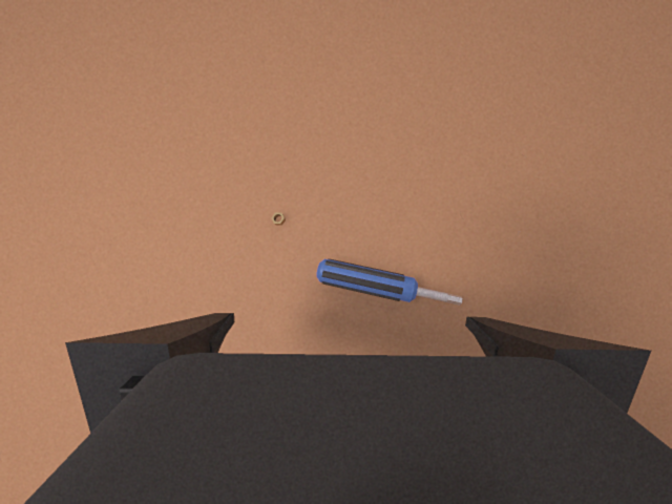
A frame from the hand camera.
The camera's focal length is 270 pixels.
| depth to the nut near <275, 216> | 0.22 m. |
| the screwdriver near <377, 282> depth from viewpoint | 0.19 m. |
| measured distance the screwdriver near <377, 282> to the nut near <275, 216> | 0.10 m. |
| point <309, 139> z distance from camera | 0.24 m. |
| lens-to-point <196, 146> distance | 0.25 m. |
